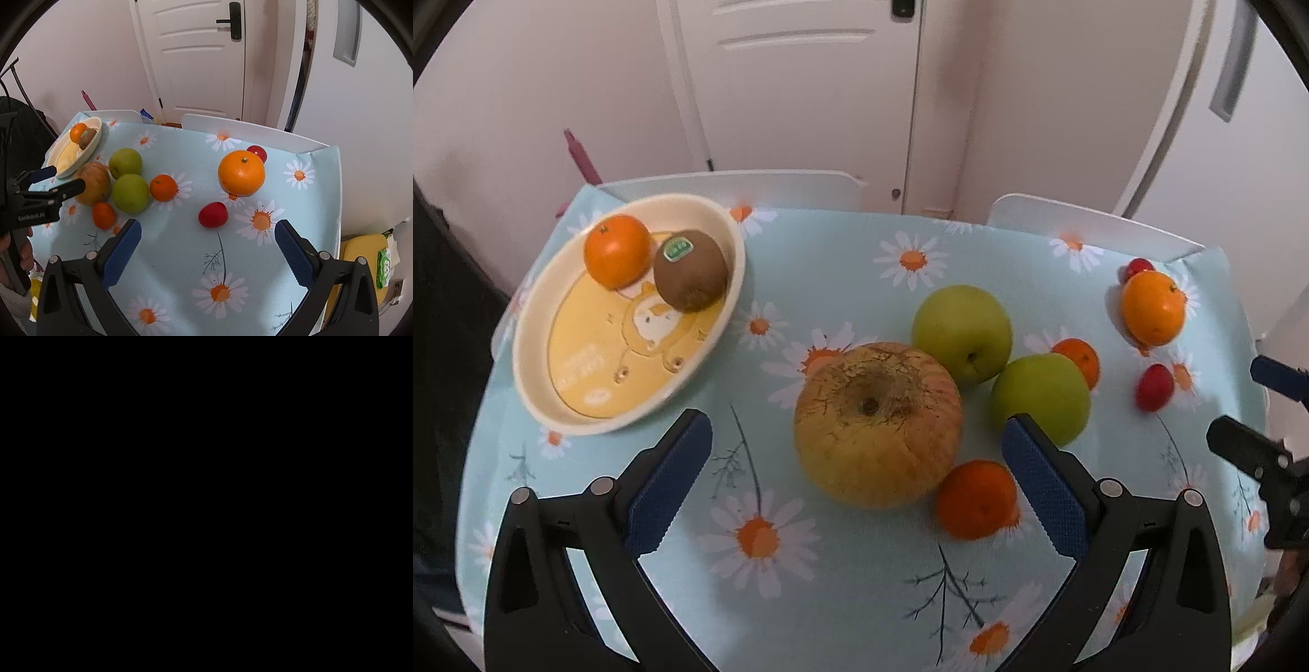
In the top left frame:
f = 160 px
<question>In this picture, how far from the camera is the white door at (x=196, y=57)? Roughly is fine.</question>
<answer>88 centimeters</answer>
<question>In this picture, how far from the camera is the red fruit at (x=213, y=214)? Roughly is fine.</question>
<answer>18 centimeters</answer>
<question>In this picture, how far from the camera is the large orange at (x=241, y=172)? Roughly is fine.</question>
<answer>18 centimeters</answer>
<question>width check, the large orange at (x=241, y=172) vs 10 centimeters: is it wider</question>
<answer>Nope</answer>
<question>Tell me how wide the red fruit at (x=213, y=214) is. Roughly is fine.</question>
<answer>4 centimeters</answer>
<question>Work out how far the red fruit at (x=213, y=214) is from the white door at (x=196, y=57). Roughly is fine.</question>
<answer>112 centimeters</answer>
